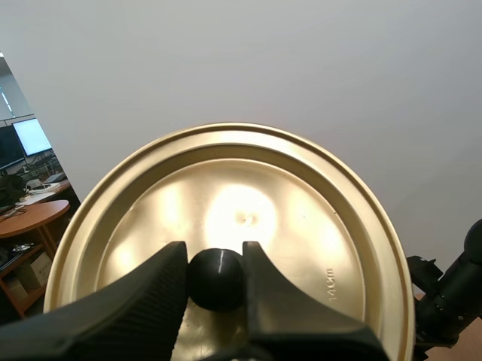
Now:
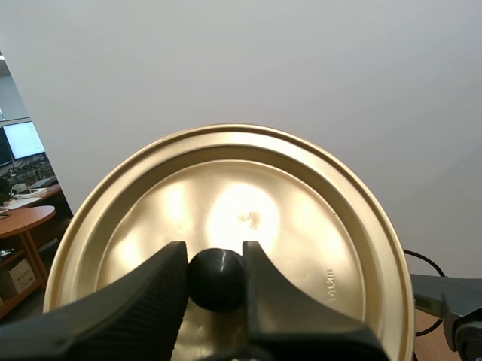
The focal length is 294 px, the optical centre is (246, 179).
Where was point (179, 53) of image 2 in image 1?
[180, 37]
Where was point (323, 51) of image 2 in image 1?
[333, 26]
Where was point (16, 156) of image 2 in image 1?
[28, 153]
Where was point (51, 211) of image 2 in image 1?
[65, 205]
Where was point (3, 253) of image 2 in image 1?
[23, 247]
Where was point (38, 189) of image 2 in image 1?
[51, 184]
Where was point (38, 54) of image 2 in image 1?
[36, 47]
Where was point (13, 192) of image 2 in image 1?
[28, 188]
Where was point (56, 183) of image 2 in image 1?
[66, 178]
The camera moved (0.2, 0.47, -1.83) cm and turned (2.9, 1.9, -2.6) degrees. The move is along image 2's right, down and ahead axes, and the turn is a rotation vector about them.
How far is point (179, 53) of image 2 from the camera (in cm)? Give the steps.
Match in image 1: (180, 37)
Lens distortion: small
Without the rotation = (180, 37) rotated by (-2.9, -1.9, 2.6) degrees = (177, 51)
Shift in x = 177 - 179 = -2 px, too small to triangulate
Depth by eye ≈ 52.3 cm
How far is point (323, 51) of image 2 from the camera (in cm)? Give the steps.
Match in image 1: (333, 26)
Lens distortion: small
Without the rotation = (333, 26) rotated by (-2.9, -1.9, 2.6) degrees = (327, 49)
Shift in x = 327 - 323 = 4 px, too small to triangulate
Depth by eye ≈ 50.1 cm
